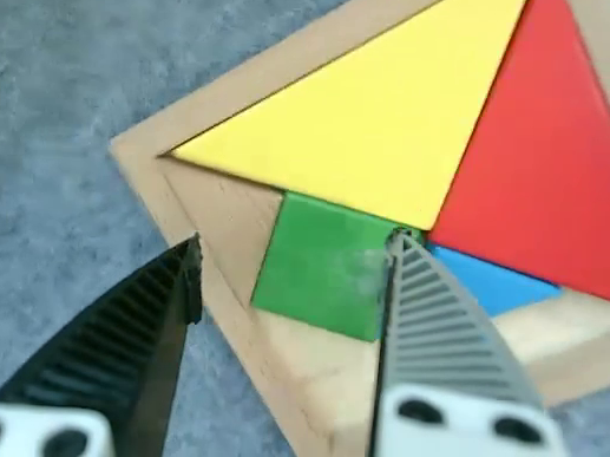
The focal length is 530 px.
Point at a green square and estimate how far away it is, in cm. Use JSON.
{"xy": [321, 262], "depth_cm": 13.9}
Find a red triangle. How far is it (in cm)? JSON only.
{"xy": [545, 162], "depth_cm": 12.6}
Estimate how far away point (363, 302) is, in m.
0.141
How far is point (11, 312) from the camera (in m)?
0.165
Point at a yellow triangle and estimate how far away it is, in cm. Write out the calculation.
Location: (386, 115)
Opposite edges: (353, 50), (440, 207)
Size in pixels = sqrt((440 - 353)^2 + (207 - 50)^2) = 179 px
Real size ≈ 4.4 cm
Depth = focal length * real size / size in pixels = 530 * 4.4 / 179 = 13.0 cm
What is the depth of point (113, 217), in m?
0.152
